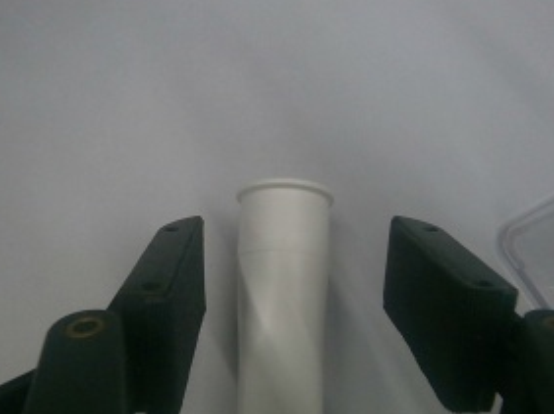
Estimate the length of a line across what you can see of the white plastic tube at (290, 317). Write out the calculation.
Physical size ≈ 2.0 cm
Edges: (239, 317), (324, 318)
Apparent size = sqrt((324 - 239)^2 + (318 - 317)^2) = 85 px
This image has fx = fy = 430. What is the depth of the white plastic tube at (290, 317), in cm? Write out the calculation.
Depth = focal length * physical size / apparent size = 430 * 2.0 / 85 = 10.1 cm
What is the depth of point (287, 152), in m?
0.14
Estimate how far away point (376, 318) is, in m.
0.12
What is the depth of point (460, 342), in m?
0.07
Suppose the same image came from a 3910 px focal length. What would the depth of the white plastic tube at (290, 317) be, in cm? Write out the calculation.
Depth = focal length * physical size / apparent size = 3910 * 2.0 / 85 = 92.0 cm
